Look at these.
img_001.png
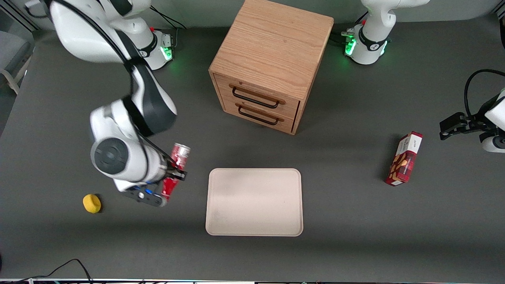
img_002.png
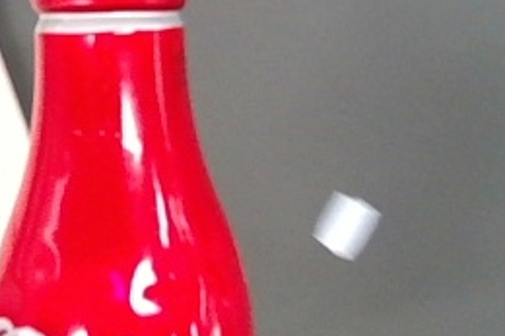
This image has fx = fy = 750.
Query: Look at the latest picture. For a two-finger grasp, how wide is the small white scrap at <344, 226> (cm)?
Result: 3.0 centimeters.
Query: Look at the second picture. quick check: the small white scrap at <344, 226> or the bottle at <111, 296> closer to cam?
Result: The bottle.
